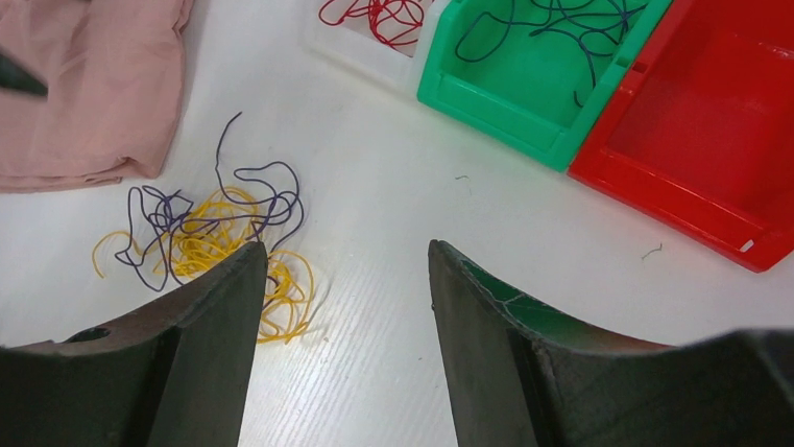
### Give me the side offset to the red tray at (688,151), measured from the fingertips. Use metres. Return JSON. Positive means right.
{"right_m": 0.238}

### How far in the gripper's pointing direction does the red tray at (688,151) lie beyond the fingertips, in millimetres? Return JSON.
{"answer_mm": 141}

